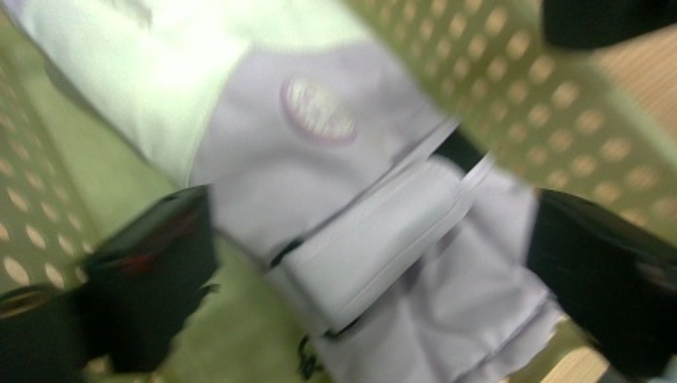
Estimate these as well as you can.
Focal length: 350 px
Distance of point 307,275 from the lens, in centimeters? Approx. 9.3 cm
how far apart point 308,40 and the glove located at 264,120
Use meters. Approx. 0.052 m
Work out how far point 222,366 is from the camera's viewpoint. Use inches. Approx. 5.8 in
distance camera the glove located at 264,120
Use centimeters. Approx. 10.4 cm
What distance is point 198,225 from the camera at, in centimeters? Approx. 7.4 cm
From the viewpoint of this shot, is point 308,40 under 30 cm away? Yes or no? Yes
